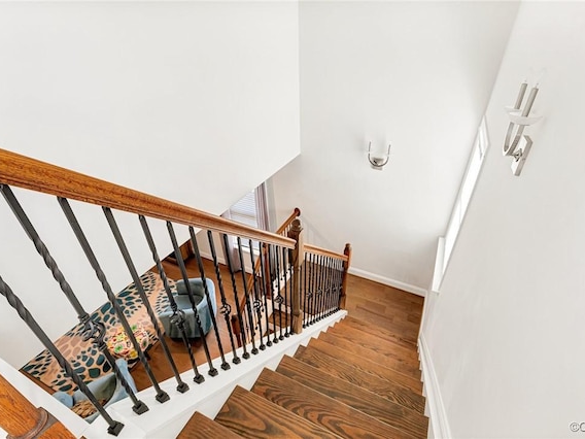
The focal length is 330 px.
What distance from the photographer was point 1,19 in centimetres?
131

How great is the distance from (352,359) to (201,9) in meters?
2.88

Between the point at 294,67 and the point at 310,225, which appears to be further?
the point at 310,225

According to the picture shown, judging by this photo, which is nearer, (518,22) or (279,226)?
(518,22)

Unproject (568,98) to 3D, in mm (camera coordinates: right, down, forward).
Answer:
(858, -377, 987)

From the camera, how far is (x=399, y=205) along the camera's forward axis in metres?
4.09

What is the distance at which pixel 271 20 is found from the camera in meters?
2.99

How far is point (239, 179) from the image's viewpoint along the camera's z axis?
122 inches

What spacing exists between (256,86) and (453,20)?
1.84m

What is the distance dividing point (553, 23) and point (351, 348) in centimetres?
273

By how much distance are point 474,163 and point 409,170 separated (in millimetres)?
788

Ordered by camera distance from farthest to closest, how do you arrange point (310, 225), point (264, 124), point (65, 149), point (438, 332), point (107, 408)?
1. point (310, 225)
2. point (264, 124)
3. point (438, 332)
4. point (65, 149)
5. point (107, 408)

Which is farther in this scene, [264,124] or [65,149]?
[264,124]

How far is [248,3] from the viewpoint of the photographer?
2641 millimetres

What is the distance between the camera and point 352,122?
376 centimetres

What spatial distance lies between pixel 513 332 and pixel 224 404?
4.15 ft

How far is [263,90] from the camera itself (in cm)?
315

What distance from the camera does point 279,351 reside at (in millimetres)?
2218

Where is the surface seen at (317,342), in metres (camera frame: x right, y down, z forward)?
(0.23, 1.10, 2.91)

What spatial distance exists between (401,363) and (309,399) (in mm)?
1542

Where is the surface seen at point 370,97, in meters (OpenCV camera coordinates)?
(0.85, -1.33, 3.53)

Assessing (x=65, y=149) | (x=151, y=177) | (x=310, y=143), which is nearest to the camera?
(x=65, y=149)

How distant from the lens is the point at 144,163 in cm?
207
